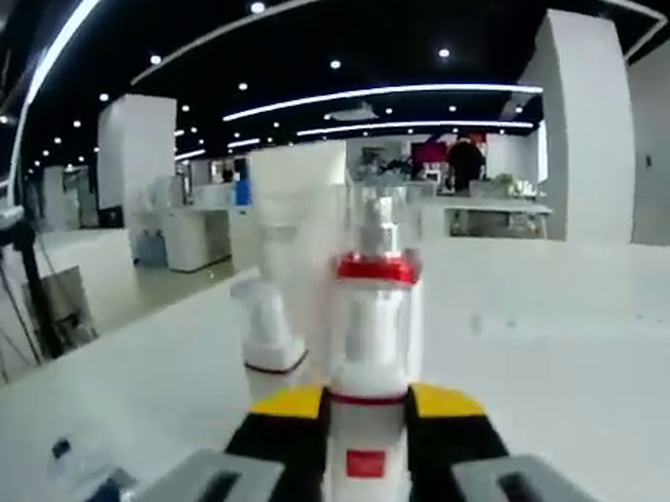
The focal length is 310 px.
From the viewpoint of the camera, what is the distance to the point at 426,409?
0.272 feet

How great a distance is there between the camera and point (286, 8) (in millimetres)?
2255

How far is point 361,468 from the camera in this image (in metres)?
0.092

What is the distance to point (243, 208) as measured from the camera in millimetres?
2847

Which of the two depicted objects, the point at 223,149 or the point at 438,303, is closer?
the point at 438,303

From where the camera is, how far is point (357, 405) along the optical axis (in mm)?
93

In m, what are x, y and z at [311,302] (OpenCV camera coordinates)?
(-0.011, 0.025, 0.147)

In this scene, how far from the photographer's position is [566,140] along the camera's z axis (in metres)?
1.724

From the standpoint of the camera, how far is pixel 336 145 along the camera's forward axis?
0.480 feet

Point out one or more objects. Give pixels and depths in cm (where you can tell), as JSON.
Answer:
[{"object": "clear red-collared bottle", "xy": [374, 346]}, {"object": "small white bottle", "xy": [270, 339], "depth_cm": 13.5}]

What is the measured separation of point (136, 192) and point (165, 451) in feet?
14.706

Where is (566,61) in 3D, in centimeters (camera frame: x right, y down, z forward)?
(174.0, -149.2, 152.8)

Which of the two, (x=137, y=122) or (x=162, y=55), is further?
(x=137, y=122)

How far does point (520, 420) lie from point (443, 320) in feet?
0.605

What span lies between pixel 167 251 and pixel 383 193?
12.884 feet

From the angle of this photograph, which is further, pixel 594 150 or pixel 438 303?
pixel 594 150

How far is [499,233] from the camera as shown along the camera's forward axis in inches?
105.40

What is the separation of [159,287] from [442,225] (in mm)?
2779
